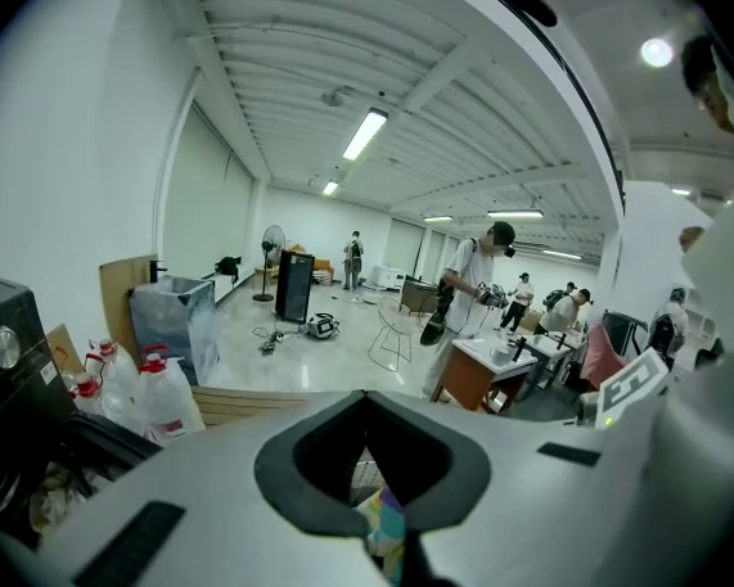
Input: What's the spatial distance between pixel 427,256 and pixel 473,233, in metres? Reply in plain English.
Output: I'd say 1.53 m.
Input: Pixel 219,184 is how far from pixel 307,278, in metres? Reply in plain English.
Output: That's roughly 2.12 m.
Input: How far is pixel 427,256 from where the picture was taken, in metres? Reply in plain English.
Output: I'd say 5.33 m.
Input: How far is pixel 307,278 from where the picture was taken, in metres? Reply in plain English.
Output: About 2.75 m.
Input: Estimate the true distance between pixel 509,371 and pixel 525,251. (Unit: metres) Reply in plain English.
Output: The distance is about 5.45 m.
